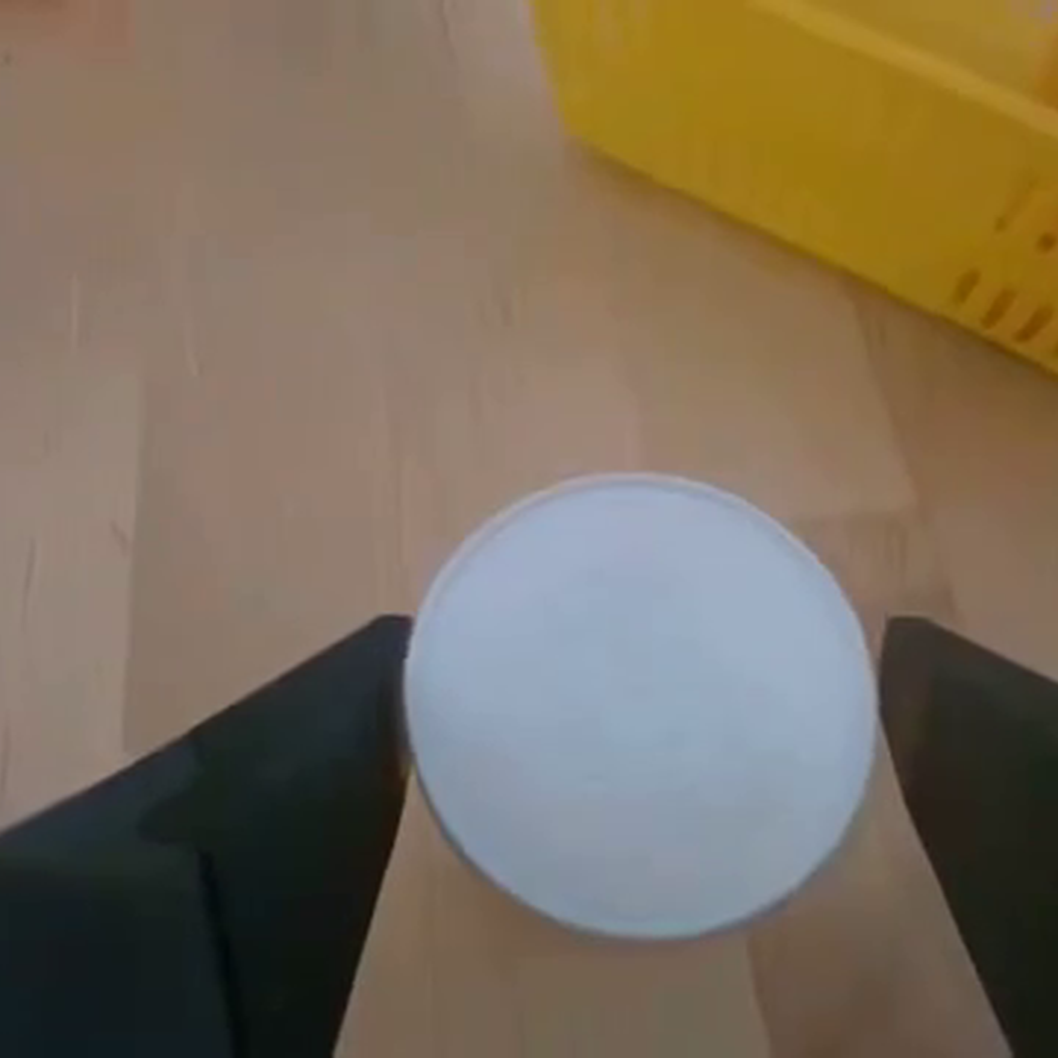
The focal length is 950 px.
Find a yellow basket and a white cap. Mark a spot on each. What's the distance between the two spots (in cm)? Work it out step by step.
Yellow basket: at (841, 116), depth ≈ 15.6 cm
White cap: at (639, 692), depth ≈ 8.4 cm
Offset in the image plane ≈ 9.2 cm
Depth offset = 15.6 − 8.4 = 7.2 cm
Total distance = √(offset in the image plane² + depth offset²) = √(9.2² + 7.2²) = 11.7 cm
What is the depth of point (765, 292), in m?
0.191
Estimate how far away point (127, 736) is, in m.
0.147
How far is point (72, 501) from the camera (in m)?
0.166
